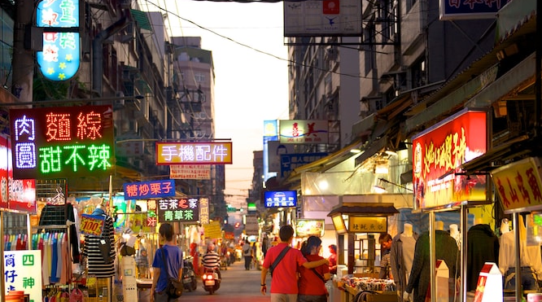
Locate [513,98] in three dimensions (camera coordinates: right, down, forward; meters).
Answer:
(2.79, -0.60, 10.42)

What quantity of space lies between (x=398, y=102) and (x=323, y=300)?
3.62 m

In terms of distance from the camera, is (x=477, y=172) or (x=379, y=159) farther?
(x=379, y=159)

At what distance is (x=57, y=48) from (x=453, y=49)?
997 cm

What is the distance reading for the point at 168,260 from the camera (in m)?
15.3

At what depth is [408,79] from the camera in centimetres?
2687

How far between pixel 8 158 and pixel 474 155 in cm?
570

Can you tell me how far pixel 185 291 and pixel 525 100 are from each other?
2688cm

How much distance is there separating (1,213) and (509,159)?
634cm

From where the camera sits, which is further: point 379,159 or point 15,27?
point 379,159

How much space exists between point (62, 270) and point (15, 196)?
2.25m

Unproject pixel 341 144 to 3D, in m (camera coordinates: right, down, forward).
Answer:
(3.34, -0.31, 42.71)

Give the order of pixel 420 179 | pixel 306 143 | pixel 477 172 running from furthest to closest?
pixel 306 143, pixel 420 179, pixel 477 172

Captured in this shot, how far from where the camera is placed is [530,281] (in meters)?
11.9

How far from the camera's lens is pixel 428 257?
1153 cm

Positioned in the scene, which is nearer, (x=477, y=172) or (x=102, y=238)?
(x=477, y=172)

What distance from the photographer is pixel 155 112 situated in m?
64.3

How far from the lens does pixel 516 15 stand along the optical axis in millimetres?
8626

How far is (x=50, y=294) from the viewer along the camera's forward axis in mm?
12860

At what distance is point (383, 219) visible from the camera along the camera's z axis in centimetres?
1940

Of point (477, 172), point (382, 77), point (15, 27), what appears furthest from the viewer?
point (382, 77)

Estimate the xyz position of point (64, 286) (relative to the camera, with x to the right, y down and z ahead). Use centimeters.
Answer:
(-307, 201, 1337)

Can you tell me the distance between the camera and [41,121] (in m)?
12.0
